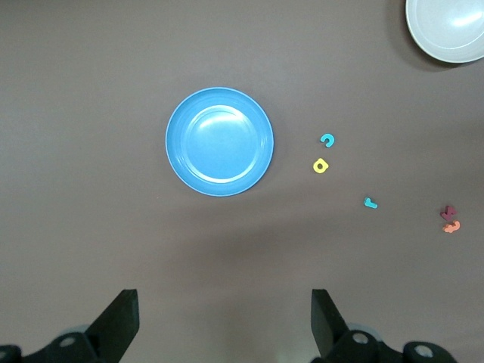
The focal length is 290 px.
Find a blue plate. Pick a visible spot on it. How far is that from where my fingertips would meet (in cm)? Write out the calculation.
Where the fingertips would meet: pixel (225, 295), depth: about 16.4 cm
Blue plate: pixel (219, 130), depth: about 55.0 cm
Forward = object depth - fingertip depth = 55.0 - 16.4 = 38.6 cm
Right of the fingertips: about -3.6 cm
Down from the fingertips: about -16.4 cm
Distance = sqrt(forward^2 + right^2 + down^2) = sqrt(38.6^2 + (-3.6)^2 + (-16.4)^2) = 42.1 cm
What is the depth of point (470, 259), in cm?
59.5
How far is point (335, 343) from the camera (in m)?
0.111
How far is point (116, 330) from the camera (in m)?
0.125
